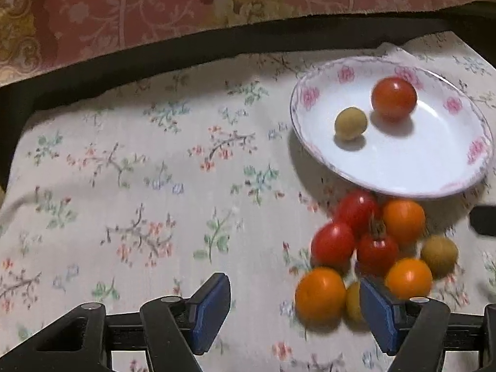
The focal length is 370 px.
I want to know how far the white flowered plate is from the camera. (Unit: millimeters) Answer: The photo places the white flowered plate at a depth of 313 millimeters.
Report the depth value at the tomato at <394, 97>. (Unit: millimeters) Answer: The distance between the camera and the tomato at <394, 97> comes out to 315 millimeters.
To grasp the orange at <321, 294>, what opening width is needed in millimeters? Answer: For the orange at <321, 294>, the width is 31 millimeters.
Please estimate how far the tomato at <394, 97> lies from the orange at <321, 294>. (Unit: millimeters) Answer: The tomato at <394, 97> and the orange at <321, 294> are 195 millimeters apart.
